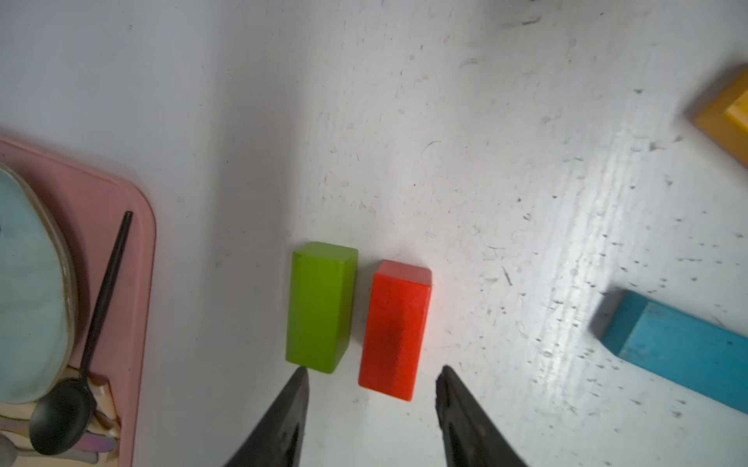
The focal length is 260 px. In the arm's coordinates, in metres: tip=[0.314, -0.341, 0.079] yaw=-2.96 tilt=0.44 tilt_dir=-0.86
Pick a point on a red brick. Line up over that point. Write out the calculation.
Red brick: pixel (394, 330)
Where the gripper would land: (391, 326)
Offset right in the picture ≈ 0.002 m
Offset up in the picture ≈ -0.001 m
Picture right, in the arm's axes = (cos(yaw), sin(yaw)) = (cos(-2.96), sin(-2.96)) = (-0.984, -0.181)
Picture up, in the arm's axes = (-sin(yaw), cos(yaw)) = (0.181, -0.984)
Move = offset right × picture right + offset up × picture up = 0.002 × (-0.984, -0.181) + (-0.001) × (0.181, -0.984) = (-0.002, 0.001) m
Goal = tip + move = (0.314, -0.341) + (-0.002, 0.001) = (0.312, -0.340) m
Distance to move = √((-0.002)² + 0.001²) = 0.002 m
Lined up before the move (within 0.02 m)? 0.002 < 0.02, so yes
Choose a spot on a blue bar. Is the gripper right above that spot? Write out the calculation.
Blue bar: pixel (680, 355)
Where the gripper would land: (391, 326)
Offset right in the picture ≈ 0.129 m
Offset up in the picture ≈ -0.006 m
Picture right, in the arm's axes = (cos(yaw), sin(yaw)) = (cos(-2.96), sin(-2.96)) = (-0.984, -0.181)
Picture up, in the arm's axes = (-sin(yaw), cos(yaw)) = (0.181, -0.984)
Move = offset right × picture right + offset up × picture up = 0.129 × (-0.984, -0.181) + (-0.006) × (0.181, -0.984) = (-0.128, -0.017) m
Goal = tip + move = (0.314, -0.341) + (-0.128, -0.017) = (0.186, -0.358) m
Distance to move = √((-0.128)² + (-0.017)²) = 0.129 m
Lined up (within 0.02 m)? 0.129 ≥ 0.02, so no
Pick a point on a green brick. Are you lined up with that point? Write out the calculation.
Green brick: pixel (320, 307)
Where the gripper would land: (391, 326)
Offset right in the picture ≈ -0.037 m
Offset up in the picture ≈ 0.007 m
Picture right, in the arm's axes = (cos(yaw), sin(yaw)) = (cos(-2.96), sin(-2.96)) = (-0.984, -0.181)
Picture up, in the arm's axes = (-sin(yaw), cos(yaw)) = (0.181, -0.984)
Move = offset right × picture right + offset up × picture up = -0.037 × (-0.984, -0.181) + 0.007 × (0.181, -0.984) = (0.038, 0.000) m
Goal = tip + move = (0.314, -0.341) + (0.038, 0.000) = (0.352, -0.341) m
Distance to move = √(0.038² + 0.000²) = 0.038 m
Lined up (within 0.02 m)? 0.038 ≥ 0.02, so no
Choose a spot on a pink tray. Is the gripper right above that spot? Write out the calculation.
Pink tray: pixel (137, 243)
Where the gripper would land: (391, 326)
Offset right in the picture ≈ -0.200 m
Offset up in the picture ≈ 0.031 m
Picture right, in the arm's axes = (cos(yaw), sin(yaw)) = (cos(-2.96), sin(-2.96)) = (-0.984, -0.181)
Picture up, in the arm's axes = (-sin(yaw), cos(yaw)) = (0.181, -0.984)
Move = offset right × picture right + offset up × picture up = -0.200 × (-0.984, -0.181) + 0.031 × (0.181, -0.984) = (0.202, 0.006) m
Goal = tip + move = (0.314, -0.341) + (0.202, 0.006) = (0.516, -0.335) m
Distance to move = √(0.202² + 0.006²) = 0.202 m
Lined up (within 0.02 m)? 0.202 ≥ 0.02, so no
